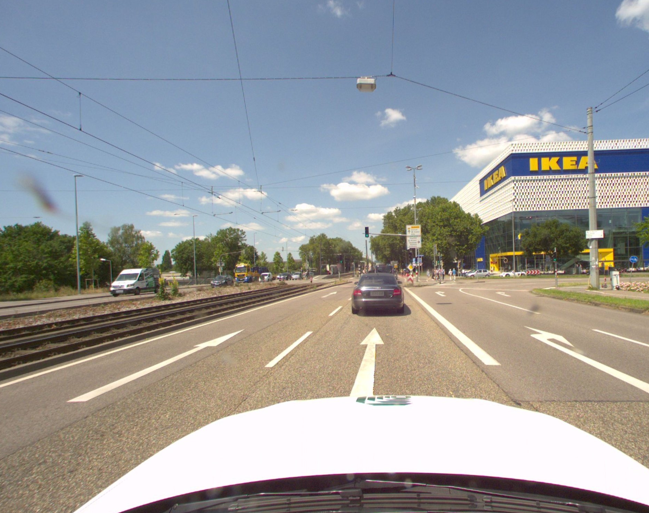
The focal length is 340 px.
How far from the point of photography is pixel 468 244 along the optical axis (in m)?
71.1

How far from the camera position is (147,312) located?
15726 millimetres

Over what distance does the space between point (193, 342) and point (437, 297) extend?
12.9 meters

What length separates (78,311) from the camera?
1671 cm

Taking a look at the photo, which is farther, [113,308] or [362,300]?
[113,308]

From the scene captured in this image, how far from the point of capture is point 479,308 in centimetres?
1175

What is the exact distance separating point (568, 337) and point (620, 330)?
181 centimetres

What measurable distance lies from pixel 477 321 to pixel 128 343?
8463mm

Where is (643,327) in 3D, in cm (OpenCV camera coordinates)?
(800, 173, 715)

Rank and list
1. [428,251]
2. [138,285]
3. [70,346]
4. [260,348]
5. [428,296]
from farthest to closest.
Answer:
[428,251] → [138,285] → [428,296] → [70,346] → [260,348]

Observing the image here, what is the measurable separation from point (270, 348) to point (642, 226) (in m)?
86.9

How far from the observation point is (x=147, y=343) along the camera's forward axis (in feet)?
26.2

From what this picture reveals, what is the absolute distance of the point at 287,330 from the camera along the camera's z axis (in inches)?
352

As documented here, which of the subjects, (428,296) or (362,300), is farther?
(428,296)

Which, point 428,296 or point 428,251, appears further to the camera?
point 428,251

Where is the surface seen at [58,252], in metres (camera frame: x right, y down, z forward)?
(-46.02, -0.48, 68.48)

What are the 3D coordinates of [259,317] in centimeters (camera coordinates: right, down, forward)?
(-206, 204, 1179)

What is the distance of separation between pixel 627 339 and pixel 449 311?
18.1 feet

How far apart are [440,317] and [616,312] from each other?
20.0ft

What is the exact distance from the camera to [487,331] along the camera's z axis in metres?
7.36

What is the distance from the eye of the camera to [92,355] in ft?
23.0

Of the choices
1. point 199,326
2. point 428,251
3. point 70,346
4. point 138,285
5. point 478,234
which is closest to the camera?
point 70,346

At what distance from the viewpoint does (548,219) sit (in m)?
62.6
